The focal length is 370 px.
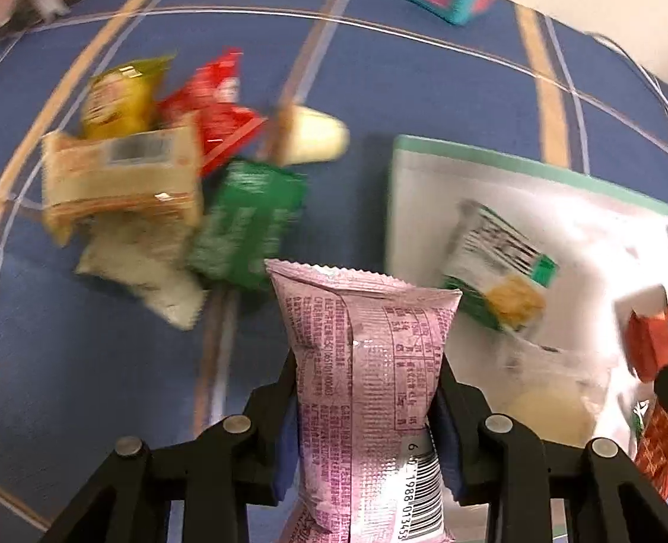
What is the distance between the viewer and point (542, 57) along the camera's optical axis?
0.280 m

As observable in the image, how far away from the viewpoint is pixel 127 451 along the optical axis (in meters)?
0.066

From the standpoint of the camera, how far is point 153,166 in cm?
15.9

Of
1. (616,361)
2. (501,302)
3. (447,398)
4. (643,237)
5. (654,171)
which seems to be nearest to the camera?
(447,398)

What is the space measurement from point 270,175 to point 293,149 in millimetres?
20

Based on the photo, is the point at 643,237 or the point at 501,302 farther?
the point at 643,237

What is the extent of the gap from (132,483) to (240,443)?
0.027 metres

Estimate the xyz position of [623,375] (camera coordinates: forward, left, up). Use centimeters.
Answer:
(19.2, -20.5, -7.8)

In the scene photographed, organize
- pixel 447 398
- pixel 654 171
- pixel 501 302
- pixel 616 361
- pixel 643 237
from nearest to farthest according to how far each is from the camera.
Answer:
pixel 447 398 → pixel 501 302 → pixel 616 361 → pixel 643 237 → pixel 654 171

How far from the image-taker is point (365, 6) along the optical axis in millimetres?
278

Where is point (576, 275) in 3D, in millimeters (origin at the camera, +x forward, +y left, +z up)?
(212, -167, -3)

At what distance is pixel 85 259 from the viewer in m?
0.186

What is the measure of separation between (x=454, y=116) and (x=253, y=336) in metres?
0.206

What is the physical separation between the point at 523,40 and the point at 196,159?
0.342 meters

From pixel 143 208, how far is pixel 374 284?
0.411 ft

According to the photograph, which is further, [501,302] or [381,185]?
[381,185]

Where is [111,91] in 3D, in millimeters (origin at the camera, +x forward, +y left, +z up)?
(181, 146, 113)

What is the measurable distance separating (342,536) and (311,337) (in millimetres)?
58

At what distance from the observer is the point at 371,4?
28.0cm

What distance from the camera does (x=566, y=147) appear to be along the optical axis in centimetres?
24.4

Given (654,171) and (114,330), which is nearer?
(114,330)

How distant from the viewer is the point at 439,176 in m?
0.223

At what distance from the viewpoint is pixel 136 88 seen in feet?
0.635
